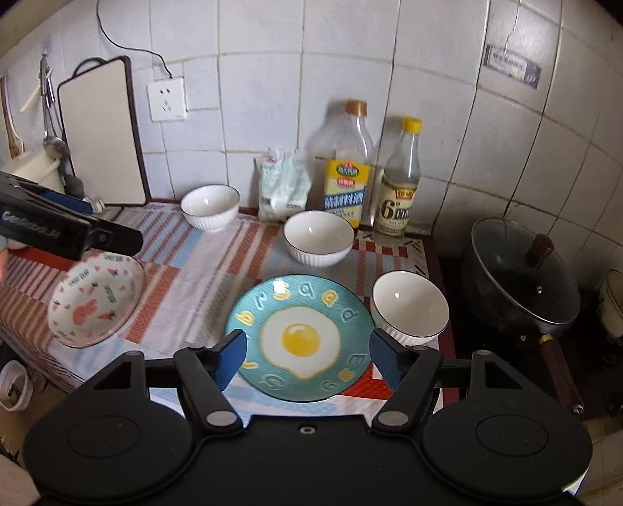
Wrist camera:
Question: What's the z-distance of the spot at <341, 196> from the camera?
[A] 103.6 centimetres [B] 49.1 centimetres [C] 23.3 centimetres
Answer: B

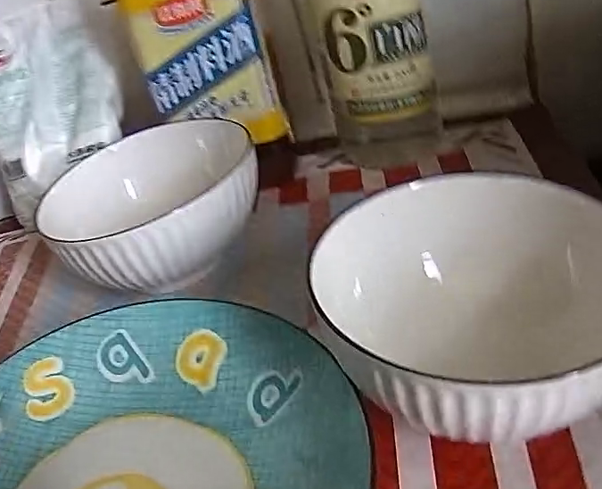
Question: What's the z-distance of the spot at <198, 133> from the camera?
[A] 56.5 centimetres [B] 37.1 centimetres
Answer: B

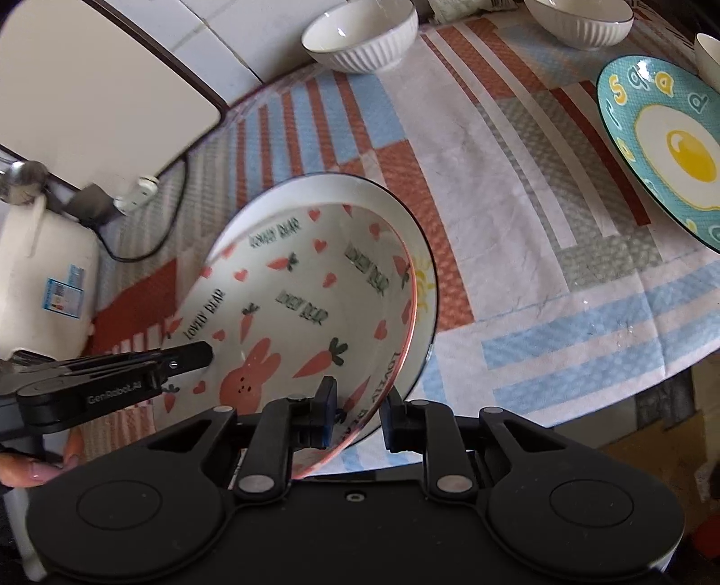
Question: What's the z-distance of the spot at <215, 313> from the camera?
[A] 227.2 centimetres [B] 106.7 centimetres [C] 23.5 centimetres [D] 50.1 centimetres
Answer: C

